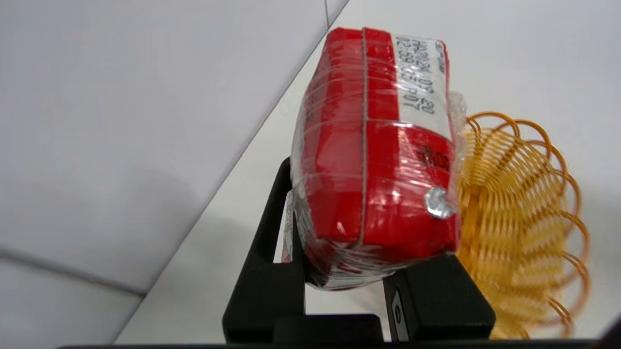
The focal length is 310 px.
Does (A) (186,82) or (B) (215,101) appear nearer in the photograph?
(A) (186,82)

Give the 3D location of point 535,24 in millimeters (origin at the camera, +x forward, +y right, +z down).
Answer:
(387, 276, -193)

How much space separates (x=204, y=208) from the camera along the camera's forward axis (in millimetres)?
332

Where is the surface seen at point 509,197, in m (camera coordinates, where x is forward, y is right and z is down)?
(0.250, 0.156, 0.015)

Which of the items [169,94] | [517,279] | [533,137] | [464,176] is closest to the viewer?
[517,279]

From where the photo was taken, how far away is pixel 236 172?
0.348 m

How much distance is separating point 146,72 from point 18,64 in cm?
7.2

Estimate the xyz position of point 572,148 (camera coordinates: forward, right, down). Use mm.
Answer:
(298, 248, -29)

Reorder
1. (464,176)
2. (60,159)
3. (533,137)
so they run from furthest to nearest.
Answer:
(533,137) > (464,176) > (60,159)

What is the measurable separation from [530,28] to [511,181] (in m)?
0.252

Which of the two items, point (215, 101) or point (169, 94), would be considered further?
point (215, 101)

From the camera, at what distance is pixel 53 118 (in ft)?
0.585

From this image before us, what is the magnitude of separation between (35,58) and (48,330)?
187 mm

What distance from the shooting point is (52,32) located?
0.165 meters

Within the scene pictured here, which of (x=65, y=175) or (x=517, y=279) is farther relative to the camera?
(x=517, y=279)

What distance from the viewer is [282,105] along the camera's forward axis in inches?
15.22

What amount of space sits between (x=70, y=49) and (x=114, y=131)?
0.056 m

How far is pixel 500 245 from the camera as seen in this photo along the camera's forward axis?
0.235 m

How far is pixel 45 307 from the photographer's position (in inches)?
8.41

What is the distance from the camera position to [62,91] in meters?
0.178

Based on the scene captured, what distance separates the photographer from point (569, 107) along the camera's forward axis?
32.1cm

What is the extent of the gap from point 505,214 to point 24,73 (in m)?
0.322

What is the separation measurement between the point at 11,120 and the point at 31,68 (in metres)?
0.030
